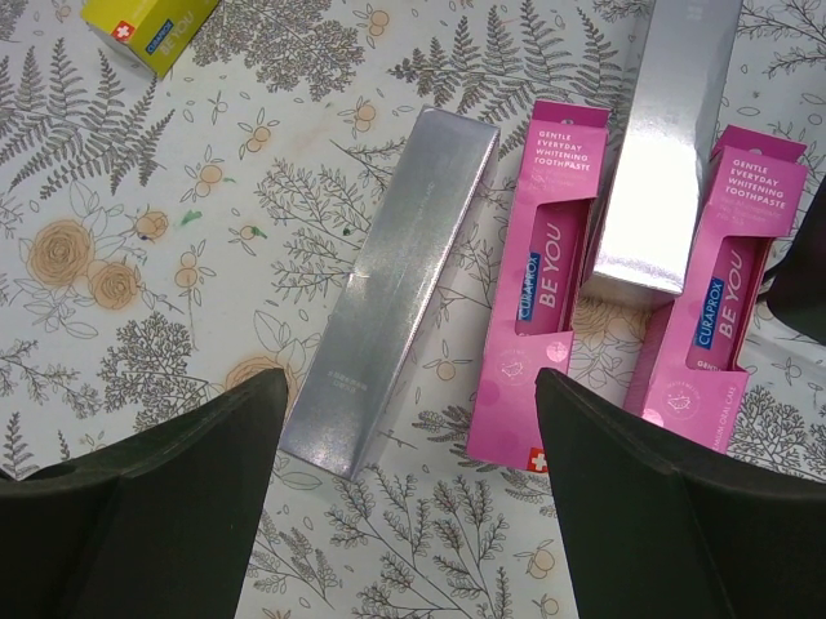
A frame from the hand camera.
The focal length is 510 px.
Turning the camera which way, left or right, would succeed in moving the pink box at (540,274) toward the centre of the frame? -> right
If I flick the pink box at (540,274) sideways toward whichever left-or-right border of the image is farthest, does it go right or left? -> left
